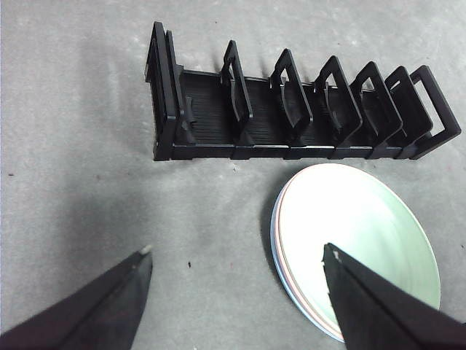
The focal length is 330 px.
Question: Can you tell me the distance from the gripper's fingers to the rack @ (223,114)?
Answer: ~12 in

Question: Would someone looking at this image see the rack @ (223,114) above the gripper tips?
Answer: yes

